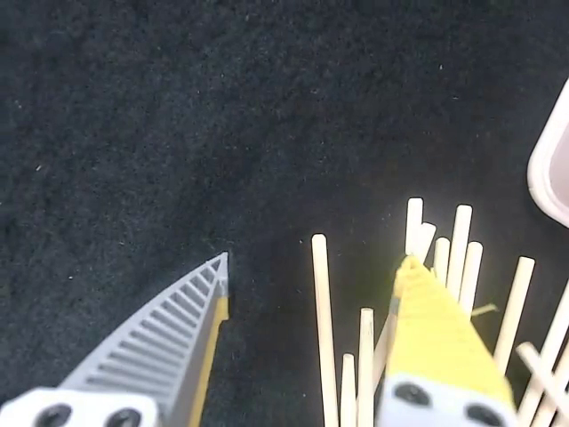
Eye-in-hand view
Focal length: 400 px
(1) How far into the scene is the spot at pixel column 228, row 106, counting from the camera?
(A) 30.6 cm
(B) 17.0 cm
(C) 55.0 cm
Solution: (B) 17.0 cm
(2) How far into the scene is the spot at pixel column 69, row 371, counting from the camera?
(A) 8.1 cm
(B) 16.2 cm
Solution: (B) 16.2 cm
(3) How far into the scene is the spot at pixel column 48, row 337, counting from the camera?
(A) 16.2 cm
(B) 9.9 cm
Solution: (A) 16.2 cm
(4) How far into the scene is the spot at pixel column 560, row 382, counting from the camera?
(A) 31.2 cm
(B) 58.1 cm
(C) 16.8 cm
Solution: (C) 16.8 cm
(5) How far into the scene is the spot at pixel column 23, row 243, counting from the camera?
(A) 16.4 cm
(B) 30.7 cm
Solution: (A) 16.4 cm
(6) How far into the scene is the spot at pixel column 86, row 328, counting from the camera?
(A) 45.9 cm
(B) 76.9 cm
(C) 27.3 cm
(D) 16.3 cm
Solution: (D) 16.3 cm
